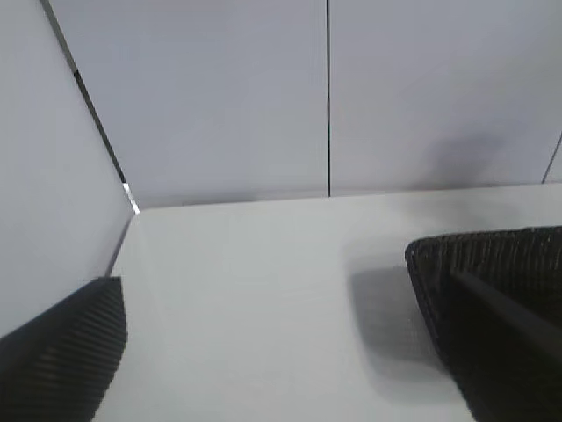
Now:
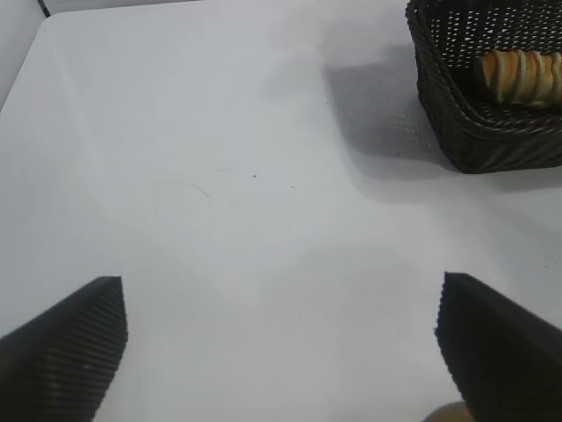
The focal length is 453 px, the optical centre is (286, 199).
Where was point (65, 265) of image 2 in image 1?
[135, 368]
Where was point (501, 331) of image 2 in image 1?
on the gripper
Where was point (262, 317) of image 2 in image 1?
out of view
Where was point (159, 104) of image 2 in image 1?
[211, 226]
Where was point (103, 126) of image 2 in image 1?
[166, 244]
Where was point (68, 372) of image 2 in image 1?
on the gripper
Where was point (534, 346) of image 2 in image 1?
on the gripper
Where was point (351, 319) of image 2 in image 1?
out of view
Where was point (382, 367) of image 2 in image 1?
out of view
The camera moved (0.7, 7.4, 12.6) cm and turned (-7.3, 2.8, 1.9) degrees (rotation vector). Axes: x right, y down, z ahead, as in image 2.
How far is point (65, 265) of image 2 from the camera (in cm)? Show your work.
In image 1: (135, 368)
Lens distortion: small
Without the rotation = (135, 368) rotated by (7.3, -2.8, -1.9) degrees = (121, 312)
Disparity in x = 121 − 65 = 56 px
Pixels from centre = 121 − 286 = -165 px
Depth = (focal length × move right − pixels from centre × move ahead) ÷ disparity = (453 × 0.7 − (-165) × 12.6) ÷ 56 = (317.1 − (-2079)) ÷ 56 = 2396.1 ÷ 56 = 42.8 cm
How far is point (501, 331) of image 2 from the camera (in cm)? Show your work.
In image 1: it moves with the camera, so can't triangulate
Depth by eye ≈ 9.4 cm
